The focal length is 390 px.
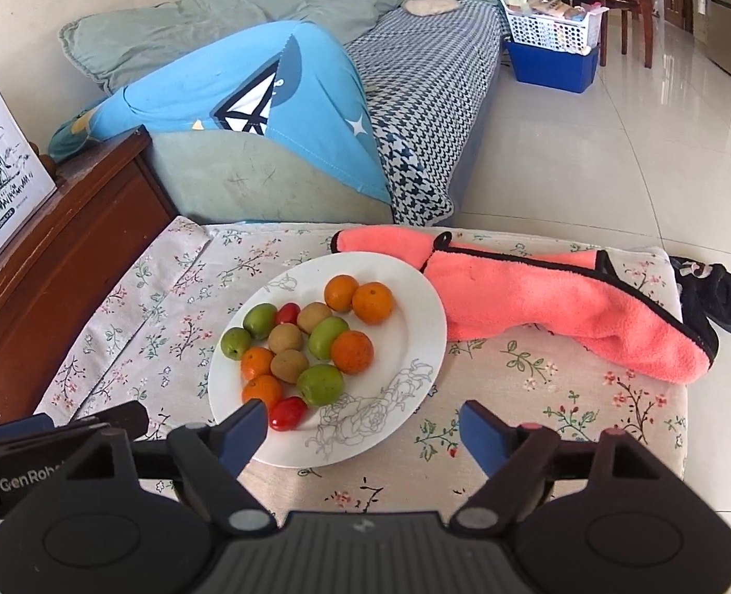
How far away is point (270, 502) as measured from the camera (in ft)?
0.782

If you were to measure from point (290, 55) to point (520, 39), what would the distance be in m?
1.504

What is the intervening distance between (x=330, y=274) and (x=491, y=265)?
151 mm

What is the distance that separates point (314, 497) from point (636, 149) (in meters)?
1.326

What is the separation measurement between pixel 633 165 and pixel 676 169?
0.169 meters

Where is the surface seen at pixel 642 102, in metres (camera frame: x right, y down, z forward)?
(1.191, -0.855, 1.188)

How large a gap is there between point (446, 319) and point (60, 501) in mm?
266

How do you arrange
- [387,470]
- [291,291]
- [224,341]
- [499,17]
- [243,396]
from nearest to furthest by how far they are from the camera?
[387,470] < [243,396] < [224,341] < [291,291] < [499,17]

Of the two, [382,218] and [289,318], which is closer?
[289,318]

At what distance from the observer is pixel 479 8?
1.209m

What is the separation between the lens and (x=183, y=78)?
1.167 ft

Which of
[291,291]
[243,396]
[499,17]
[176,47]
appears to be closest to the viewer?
[243,396]

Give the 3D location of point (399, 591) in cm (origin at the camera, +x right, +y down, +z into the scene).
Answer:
(0.5, 3.8, 4.0)

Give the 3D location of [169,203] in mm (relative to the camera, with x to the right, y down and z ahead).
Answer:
(-293, -142, 516)

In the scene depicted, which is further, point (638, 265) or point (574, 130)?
point (574, 130)

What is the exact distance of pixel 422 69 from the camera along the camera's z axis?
68.4cm

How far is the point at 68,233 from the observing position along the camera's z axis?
1.182ft

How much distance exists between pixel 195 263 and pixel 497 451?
0.468m

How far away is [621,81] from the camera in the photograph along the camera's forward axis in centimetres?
136.6

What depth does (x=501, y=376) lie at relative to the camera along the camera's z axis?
267mm

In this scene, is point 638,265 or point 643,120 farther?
point 643,120

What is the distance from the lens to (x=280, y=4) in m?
0.883

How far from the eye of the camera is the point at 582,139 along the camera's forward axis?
1.059 m
